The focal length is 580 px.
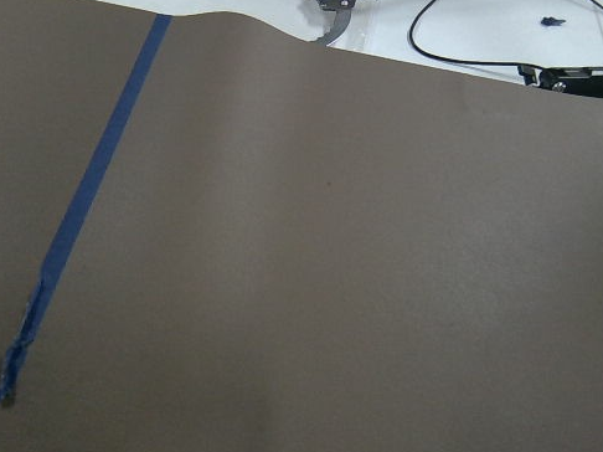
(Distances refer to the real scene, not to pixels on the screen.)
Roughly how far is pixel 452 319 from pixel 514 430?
0.06m

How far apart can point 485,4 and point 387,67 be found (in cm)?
31.8

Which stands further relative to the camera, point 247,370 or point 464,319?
point 464,319

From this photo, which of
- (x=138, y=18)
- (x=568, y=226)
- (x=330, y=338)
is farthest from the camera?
(x=138, y=18)

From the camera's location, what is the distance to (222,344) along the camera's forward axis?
26.0cm

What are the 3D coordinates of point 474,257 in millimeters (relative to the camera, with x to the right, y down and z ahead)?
(92, 17, 304)

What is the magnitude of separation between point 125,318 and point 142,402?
39mm

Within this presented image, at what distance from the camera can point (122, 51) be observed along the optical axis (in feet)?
1.17

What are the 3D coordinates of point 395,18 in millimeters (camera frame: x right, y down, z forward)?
(97, -215, 588)

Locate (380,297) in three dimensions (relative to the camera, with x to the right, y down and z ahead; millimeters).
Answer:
(39, 35, 283)

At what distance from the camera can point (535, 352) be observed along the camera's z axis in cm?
27.7

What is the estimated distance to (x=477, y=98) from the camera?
1.230 feet

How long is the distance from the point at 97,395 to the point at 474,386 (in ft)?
0.54

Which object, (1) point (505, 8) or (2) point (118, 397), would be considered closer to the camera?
(2) point (118, 397)

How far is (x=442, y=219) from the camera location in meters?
0.32

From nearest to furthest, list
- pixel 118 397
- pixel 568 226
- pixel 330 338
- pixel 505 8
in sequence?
pixel 118 397, pixel 330 338, pixel 568 226, pixel 505 8

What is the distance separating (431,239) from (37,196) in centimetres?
20.2

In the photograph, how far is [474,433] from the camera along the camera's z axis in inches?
9.87

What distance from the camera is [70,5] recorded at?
0.37 metres

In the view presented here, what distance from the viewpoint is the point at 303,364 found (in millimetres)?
260

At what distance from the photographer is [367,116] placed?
35.2cm

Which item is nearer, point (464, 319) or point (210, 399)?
point (210, 399)

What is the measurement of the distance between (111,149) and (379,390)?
186mm
